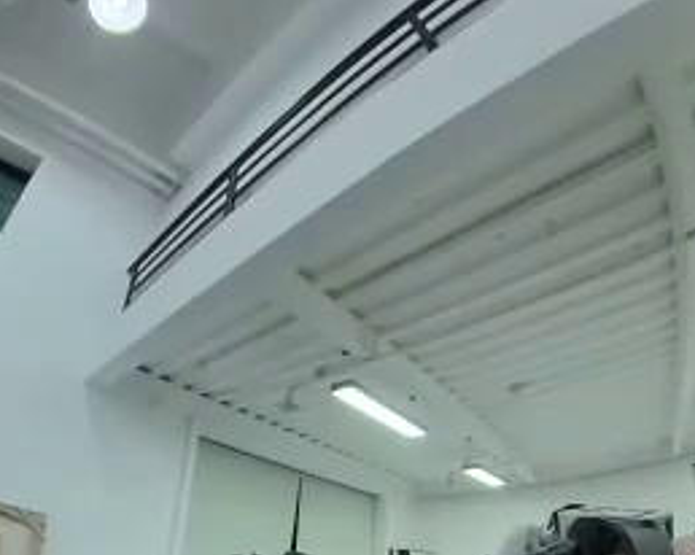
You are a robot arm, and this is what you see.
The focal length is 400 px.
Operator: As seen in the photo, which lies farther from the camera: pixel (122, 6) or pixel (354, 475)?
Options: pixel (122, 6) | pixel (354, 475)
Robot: pixel (354, 475)
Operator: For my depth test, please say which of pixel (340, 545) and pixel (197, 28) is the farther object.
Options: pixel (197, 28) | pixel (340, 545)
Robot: pixel (340, 545)
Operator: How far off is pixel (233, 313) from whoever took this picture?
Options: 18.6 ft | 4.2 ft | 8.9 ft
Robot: 8.9 ft
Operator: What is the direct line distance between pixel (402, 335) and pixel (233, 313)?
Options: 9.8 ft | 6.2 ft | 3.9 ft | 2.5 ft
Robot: 3.9 ft
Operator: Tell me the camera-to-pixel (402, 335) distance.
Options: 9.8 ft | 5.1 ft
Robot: 9.8 ft
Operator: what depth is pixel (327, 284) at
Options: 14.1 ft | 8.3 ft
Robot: 8.3 ft
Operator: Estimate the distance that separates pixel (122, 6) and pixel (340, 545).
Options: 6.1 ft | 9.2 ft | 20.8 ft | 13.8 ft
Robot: 20.8 ft
